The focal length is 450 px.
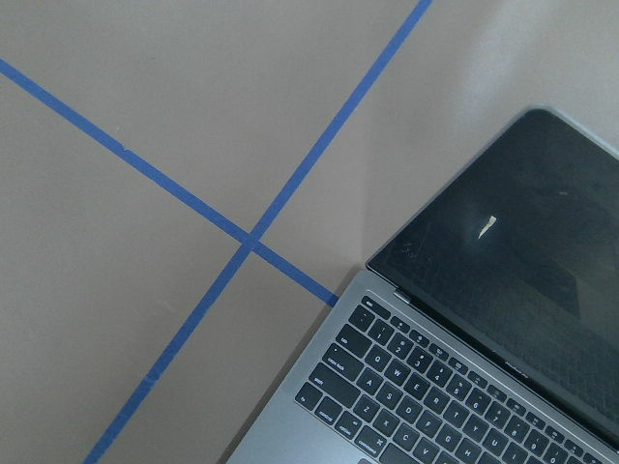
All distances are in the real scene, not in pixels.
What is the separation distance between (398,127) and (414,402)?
0.234 metres

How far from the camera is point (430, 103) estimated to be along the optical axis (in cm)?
40.1

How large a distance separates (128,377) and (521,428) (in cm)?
32.2

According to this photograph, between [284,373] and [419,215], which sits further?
[284,373]

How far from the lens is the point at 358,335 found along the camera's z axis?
36.8 cm

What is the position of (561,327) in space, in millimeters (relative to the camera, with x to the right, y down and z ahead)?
(168, 63, 300)

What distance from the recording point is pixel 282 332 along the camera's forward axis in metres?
0.372

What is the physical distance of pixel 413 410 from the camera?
362mm

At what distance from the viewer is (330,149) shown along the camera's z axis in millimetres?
393

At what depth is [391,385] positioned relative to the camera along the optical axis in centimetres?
36.4

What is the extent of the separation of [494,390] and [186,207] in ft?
0.978

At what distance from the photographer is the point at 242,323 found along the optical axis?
372mm

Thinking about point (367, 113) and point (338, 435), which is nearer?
point (338, 435)

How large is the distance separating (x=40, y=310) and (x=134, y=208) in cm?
11.3

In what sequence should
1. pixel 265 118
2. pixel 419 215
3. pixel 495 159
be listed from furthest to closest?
pixel 265 118 > pixel 419 215 > pixel 495 159

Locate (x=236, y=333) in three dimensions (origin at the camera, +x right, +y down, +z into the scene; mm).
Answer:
(-60, 83, 370)

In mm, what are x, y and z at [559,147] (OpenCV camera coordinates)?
(114, -39, 204)

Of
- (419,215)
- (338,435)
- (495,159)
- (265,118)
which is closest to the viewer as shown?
(495,159)

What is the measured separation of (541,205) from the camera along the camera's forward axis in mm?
234

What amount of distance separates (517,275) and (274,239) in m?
0.190

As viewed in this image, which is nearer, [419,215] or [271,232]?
[419,215]

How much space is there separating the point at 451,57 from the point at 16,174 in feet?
1.291

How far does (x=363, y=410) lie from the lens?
1.184 feet
